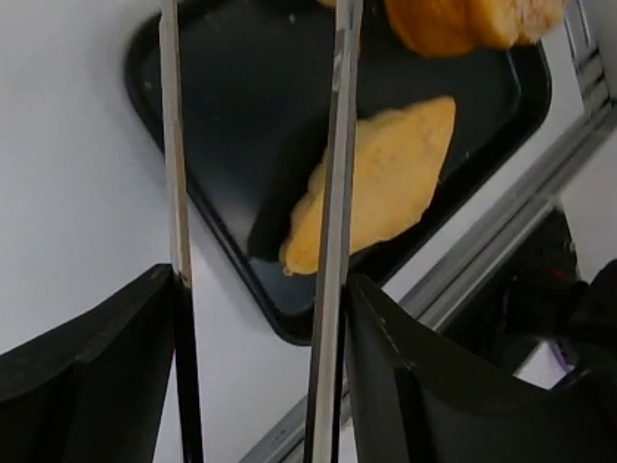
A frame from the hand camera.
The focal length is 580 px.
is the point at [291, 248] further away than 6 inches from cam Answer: Yes
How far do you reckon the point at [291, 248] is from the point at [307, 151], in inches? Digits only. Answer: 2.9
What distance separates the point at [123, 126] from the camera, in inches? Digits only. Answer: 12.8
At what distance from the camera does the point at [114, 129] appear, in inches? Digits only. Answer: 12.7
